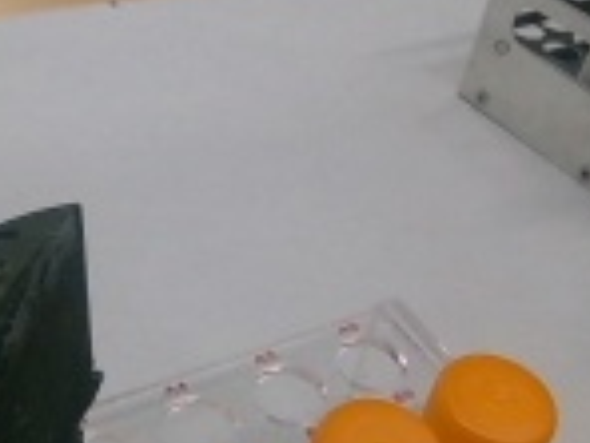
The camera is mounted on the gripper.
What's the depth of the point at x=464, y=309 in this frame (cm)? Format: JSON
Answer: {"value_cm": 34.2}
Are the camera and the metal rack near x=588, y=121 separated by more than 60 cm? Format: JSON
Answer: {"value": false}
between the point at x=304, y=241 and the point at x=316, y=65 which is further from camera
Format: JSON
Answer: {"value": "point at x=316, y=65"}
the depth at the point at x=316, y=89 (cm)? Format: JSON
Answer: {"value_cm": 45.2}
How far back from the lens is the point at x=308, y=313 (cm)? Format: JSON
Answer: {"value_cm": 32.5}
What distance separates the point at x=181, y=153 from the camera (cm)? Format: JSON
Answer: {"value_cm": 39.0}
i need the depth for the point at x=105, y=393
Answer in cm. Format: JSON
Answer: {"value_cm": 28.1}
